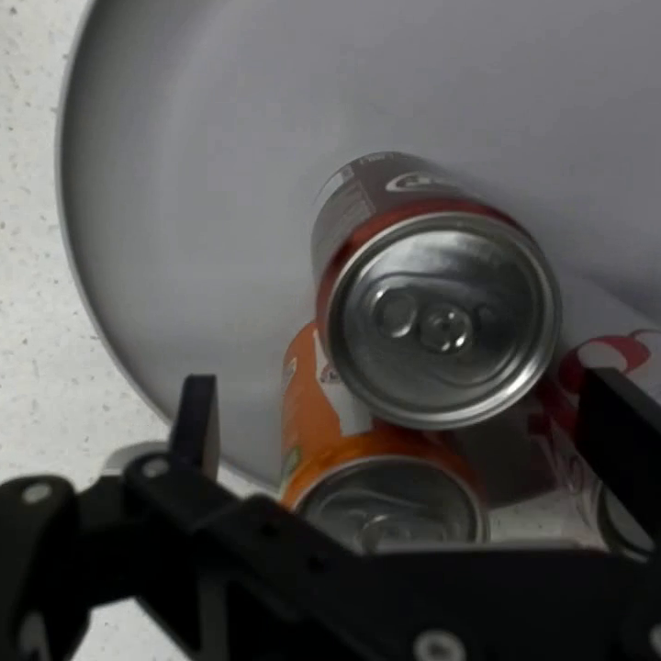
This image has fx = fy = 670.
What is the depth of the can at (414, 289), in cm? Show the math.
Real size ≈ 5.4 cm
Endpoints: (316, 297), (553, 280)
Apparent size = √((553 − 316)² + (297 − 280)²) = 238 px
Distance from the camera = focal length × real size ÷ apparent size = 670 × 5.4 ÷ 238 = 15.2 cm
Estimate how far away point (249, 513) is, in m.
0.09
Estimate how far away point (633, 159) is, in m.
0.24
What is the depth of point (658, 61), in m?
0.23
